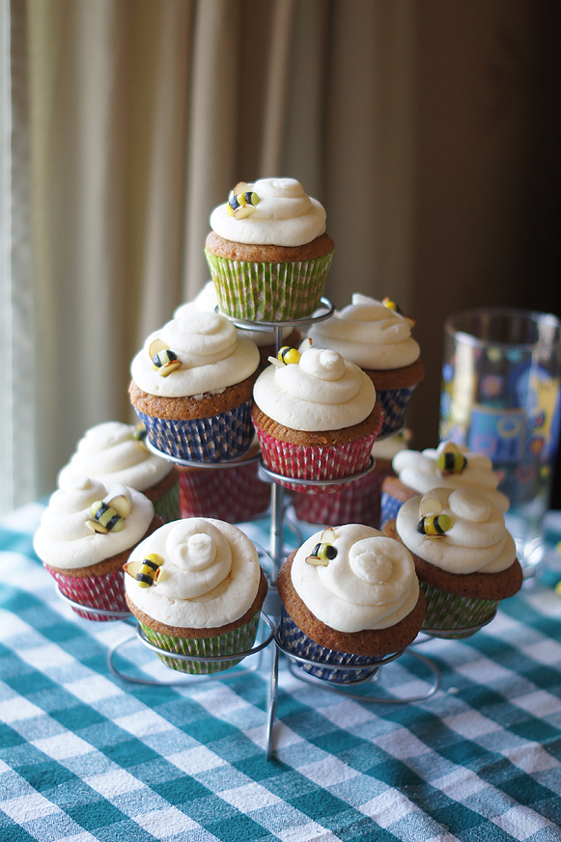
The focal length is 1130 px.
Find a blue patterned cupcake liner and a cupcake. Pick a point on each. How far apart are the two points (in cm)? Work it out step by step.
Blue patterned cupcake liner: pixel (203, 435), depth ≈ 60.5 cm
Cupcake: pixel (196, 591), depth ≈ 56.1 cm
Offset across the image ≈ 7.7 cm
Depth offset = 60.5 − 56.1 = 4.4 cm
Total distance = √(offset across the image² + depth offset²) = √(7.7² + 4.4²) = 8.9 cm
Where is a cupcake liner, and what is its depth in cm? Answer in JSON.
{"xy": [268, 287], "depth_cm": 59.6}
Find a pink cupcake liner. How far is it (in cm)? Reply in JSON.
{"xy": [93, 592], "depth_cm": 61.5}
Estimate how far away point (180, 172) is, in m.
0.853
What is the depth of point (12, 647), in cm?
68.2
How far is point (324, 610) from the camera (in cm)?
56.1
